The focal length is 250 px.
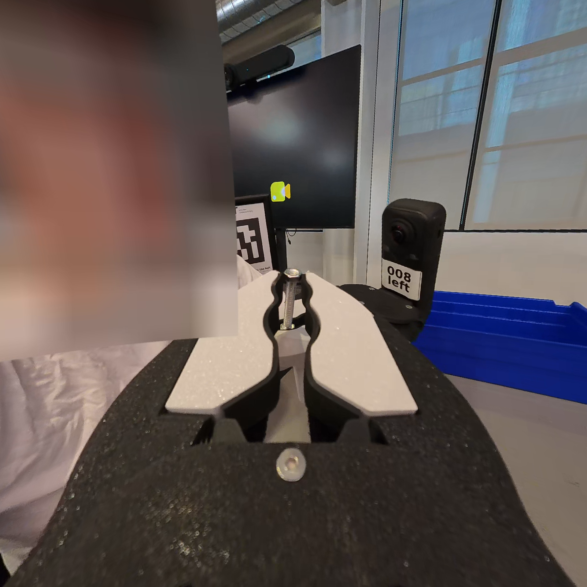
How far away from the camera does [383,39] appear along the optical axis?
227.0cm

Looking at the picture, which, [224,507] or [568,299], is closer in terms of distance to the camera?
[224,507]

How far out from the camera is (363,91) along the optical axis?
7.231 feet

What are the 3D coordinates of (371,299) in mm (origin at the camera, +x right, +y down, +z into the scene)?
(68, 5, 216)

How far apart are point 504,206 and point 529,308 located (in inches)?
92.38

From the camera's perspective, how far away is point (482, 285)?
7.957 feet

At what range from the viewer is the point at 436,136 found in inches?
92.00

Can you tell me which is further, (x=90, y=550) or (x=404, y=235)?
(x=404, y=235)

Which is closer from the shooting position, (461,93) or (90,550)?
(90,550)

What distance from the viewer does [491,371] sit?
42.8 cm

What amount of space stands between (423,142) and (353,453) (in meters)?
3.058

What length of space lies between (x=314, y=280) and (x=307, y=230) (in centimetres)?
325.6

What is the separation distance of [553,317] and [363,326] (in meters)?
0.676

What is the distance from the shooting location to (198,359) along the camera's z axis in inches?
2.96

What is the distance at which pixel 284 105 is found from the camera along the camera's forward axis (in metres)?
1.593

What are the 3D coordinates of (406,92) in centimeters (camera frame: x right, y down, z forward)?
(108.3, -192.7, 236.1)

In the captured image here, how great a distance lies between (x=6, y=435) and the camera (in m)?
0.212
